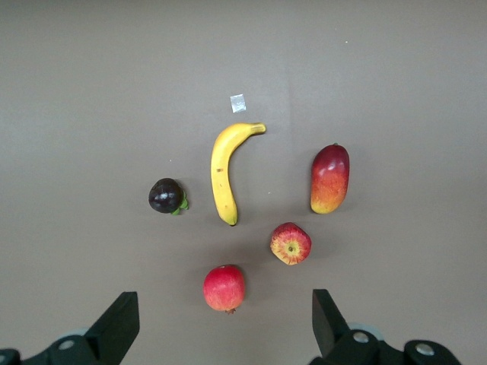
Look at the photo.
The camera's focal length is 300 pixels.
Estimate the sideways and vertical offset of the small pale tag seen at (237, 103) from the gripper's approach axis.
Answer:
left: 0.5 centimeters, up: 17.7 centimeters
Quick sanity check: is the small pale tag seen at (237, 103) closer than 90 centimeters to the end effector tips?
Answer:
yes
